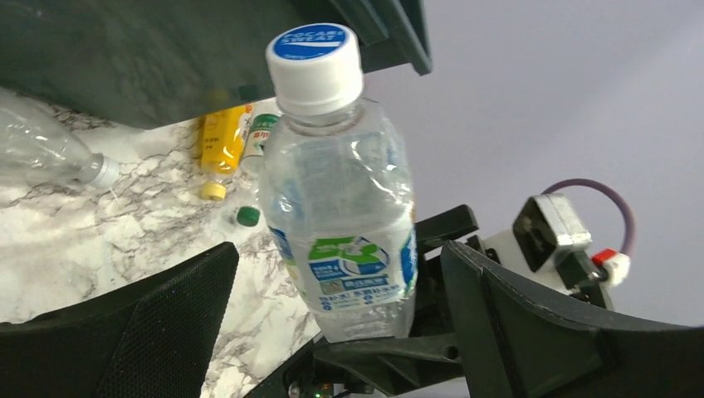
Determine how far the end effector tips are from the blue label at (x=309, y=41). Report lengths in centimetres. 7.9 centimeters.
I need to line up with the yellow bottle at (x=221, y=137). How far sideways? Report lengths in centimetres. 17.4 centimeters to the left.
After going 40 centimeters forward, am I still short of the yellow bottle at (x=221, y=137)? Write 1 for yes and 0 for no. 0
